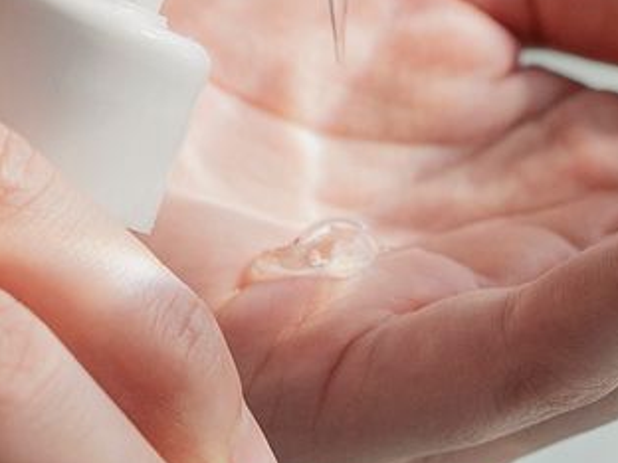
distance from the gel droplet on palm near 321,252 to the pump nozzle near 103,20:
7 cm
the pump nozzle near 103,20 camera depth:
29 cm
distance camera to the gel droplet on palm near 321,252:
36 cm
